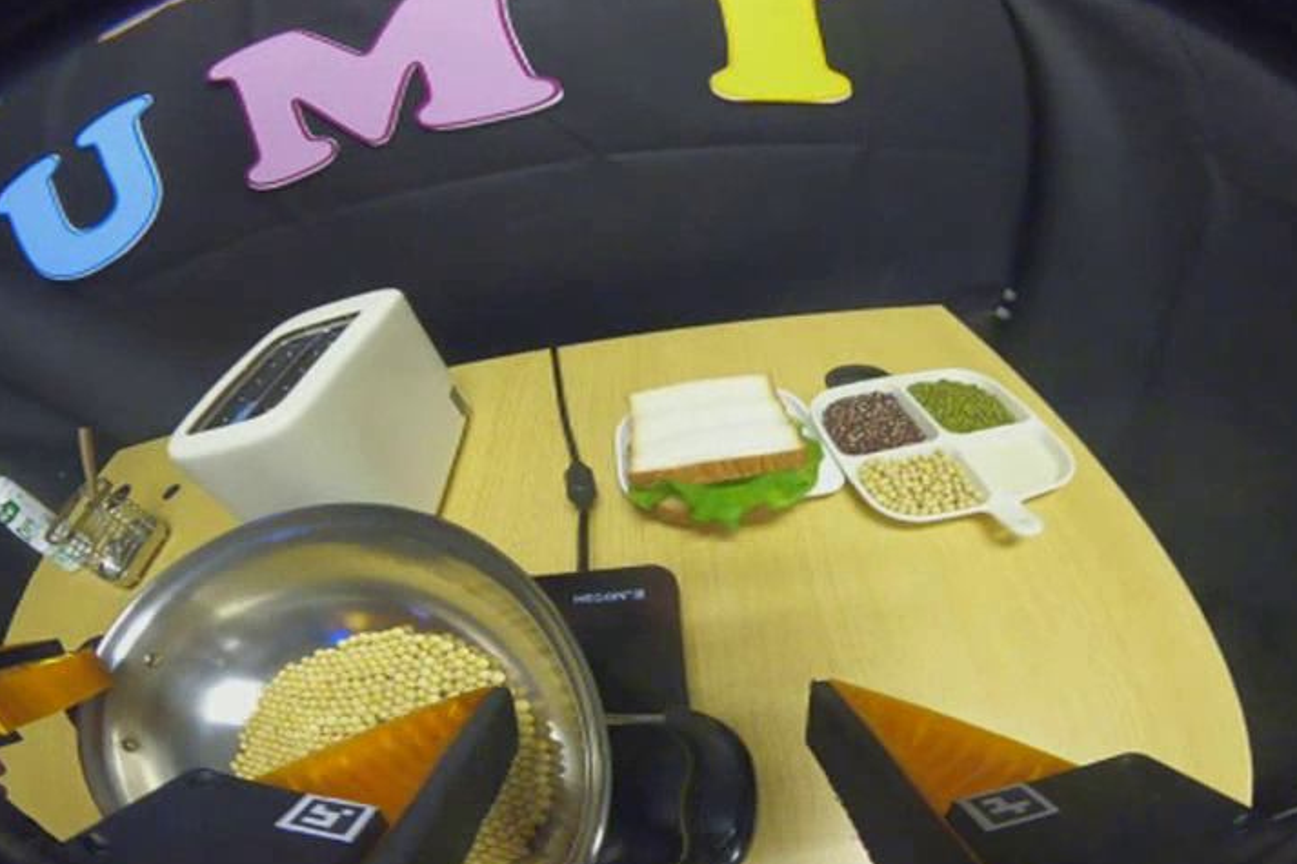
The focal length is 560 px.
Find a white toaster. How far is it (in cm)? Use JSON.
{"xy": [324, 426], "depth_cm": 25.1}
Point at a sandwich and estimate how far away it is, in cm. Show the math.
Pixel: (719, 448)
Opposite edges: (626, 466), (817, 442)
Span in the image = √((817 - 626)² + (466 - 442)²) = 193 px
Actual span ≈ 10.8 cm
Depth = focal length × actual span / span in the image = 560 × 10.8 / 193 = 31.3 cm
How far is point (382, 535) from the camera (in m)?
0.200
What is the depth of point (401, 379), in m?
0.319
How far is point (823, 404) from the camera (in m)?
0.361
